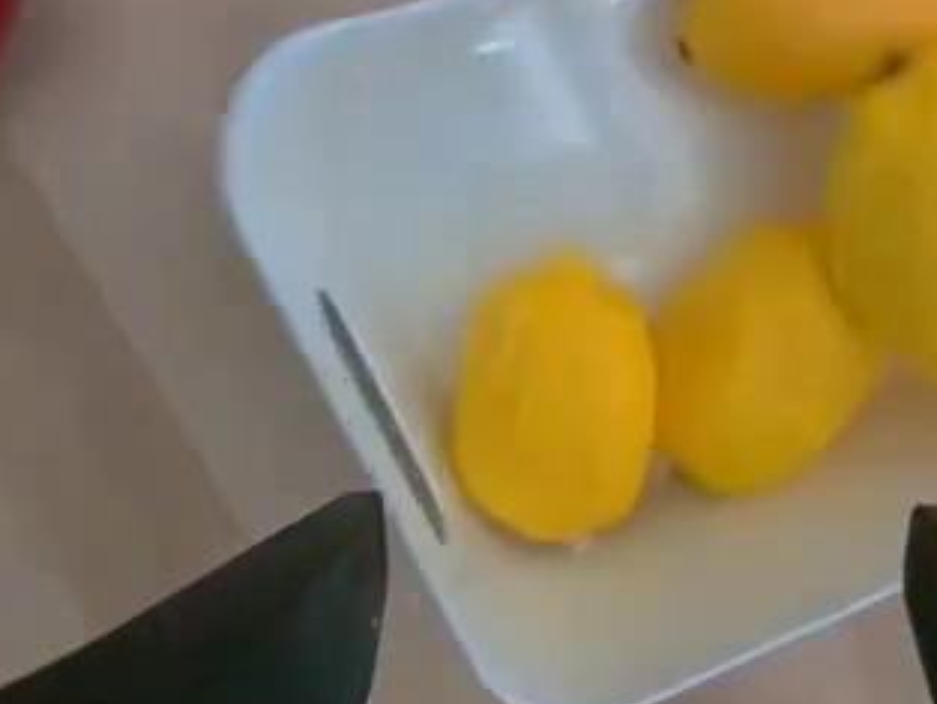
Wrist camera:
Operator: Estimate the yellow lemon-like fruit @ (764, 360)'s real width, not how big it looks in the image. Measure in cm. Just the number.
Robot: 4.9
